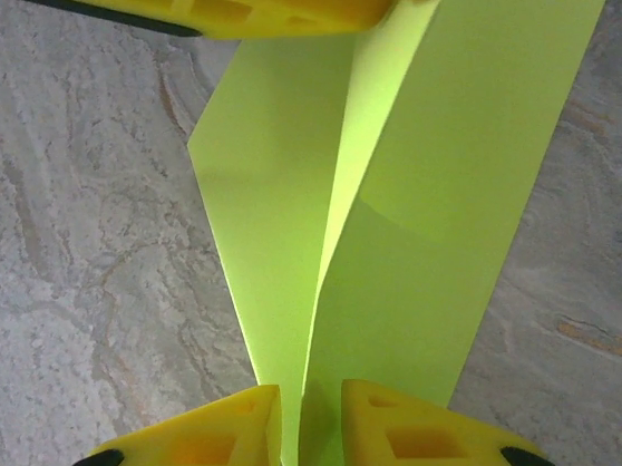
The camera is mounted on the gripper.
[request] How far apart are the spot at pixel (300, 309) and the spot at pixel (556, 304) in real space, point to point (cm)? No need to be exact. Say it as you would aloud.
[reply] Six centimetres.
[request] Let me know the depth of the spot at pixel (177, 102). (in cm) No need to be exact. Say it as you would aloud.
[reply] Fourteen centimetres.
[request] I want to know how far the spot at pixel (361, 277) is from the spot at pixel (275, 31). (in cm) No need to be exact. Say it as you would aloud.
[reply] Six centimetres.
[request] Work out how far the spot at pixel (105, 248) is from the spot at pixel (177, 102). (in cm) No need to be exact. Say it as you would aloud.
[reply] Five centimetres.
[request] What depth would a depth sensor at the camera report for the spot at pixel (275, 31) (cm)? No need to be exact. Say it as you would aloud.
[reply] Eight centimetres.
